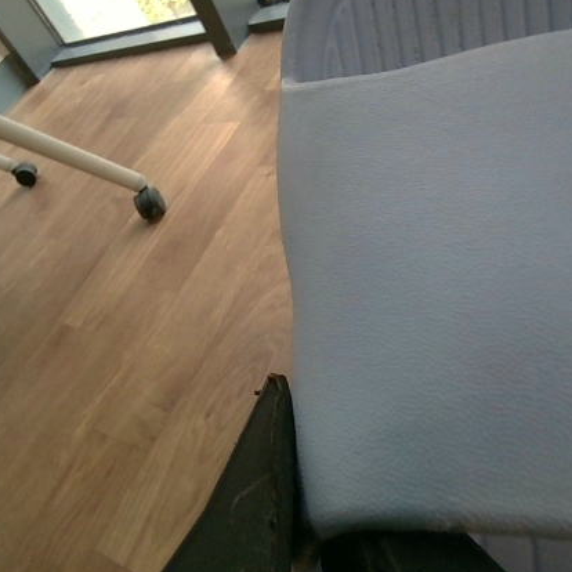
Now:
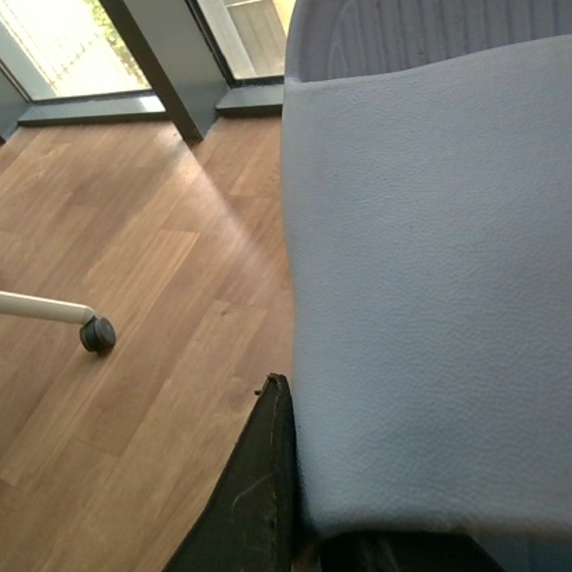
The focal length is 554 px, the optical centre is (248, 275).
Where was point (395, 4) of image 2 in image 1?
moved
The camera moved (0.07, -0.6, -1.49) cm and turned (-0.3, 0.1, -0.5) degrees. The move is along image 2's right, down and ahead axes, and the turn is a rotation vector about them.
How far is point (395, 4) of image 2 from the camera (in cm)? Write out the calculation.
In image 1: it moved, so can't triangulate
Estimated depth ~ 11.5 cm
